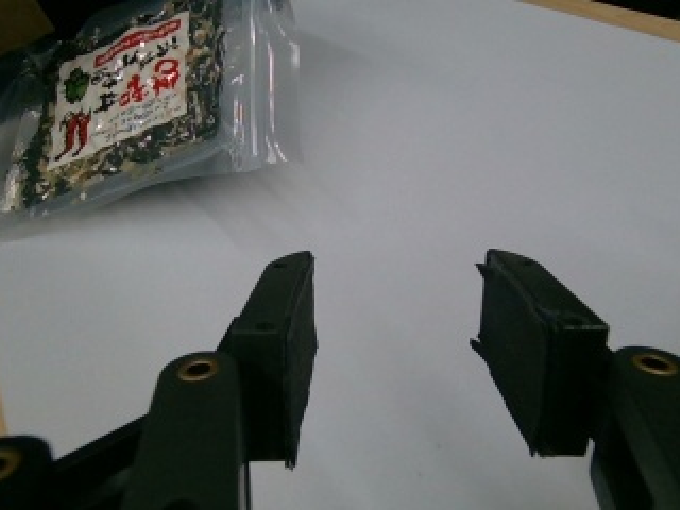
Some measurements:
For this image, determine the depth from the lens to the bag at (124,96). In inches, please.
It's 13.3 in away.
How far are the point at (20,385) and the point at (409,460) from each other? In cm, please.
Roughly 20.2 cm in a straight line.
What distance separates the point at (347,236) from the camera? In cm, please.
Around 27.2 cm.
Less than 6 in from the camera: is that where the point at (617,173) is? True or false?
false
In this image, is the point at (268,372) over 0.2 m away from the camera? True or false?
false
